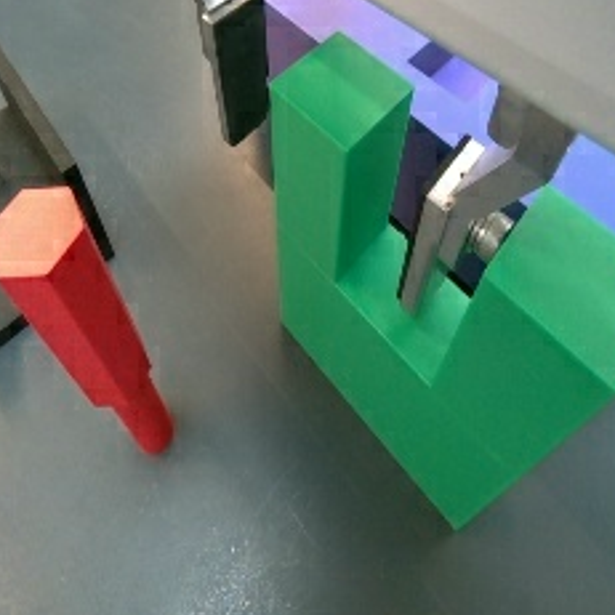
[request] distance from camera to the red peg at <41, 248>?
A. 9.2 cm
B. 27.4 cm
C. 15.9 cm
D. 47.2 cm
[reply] A.
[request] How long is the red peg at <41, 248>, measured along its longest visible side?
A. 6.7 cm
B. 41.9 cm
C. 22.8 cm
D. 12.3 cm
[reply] A.
